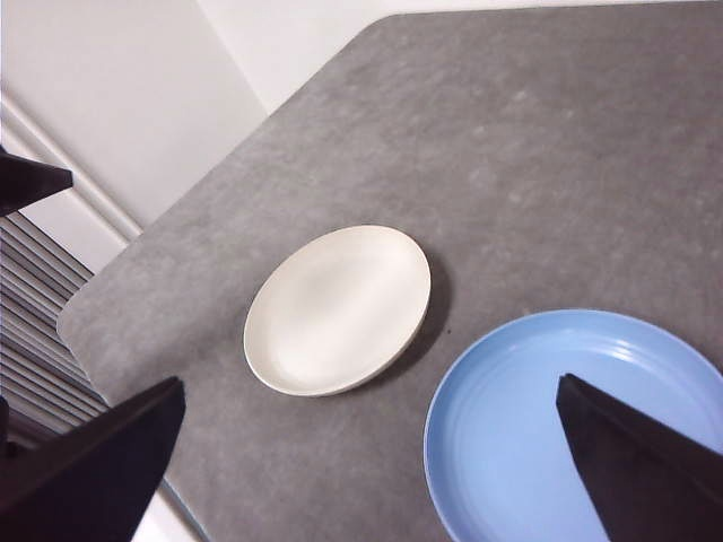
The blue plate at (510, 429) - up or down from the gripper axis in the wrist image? down
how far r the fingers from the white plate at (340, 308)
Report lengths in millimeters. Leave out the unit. 386
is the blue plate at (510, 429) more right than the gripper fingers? yes
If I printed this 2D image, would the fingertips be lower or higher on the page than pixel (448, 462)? higher
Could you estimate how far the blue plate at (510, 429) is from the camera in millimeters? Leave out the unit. 367
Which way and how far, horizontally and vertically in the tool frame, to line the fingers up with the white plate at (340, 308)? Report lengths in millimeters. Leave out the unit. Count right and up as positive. (-30, -148)
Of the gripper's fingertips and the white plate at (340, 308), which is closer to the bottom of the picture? the gripper's fingertips
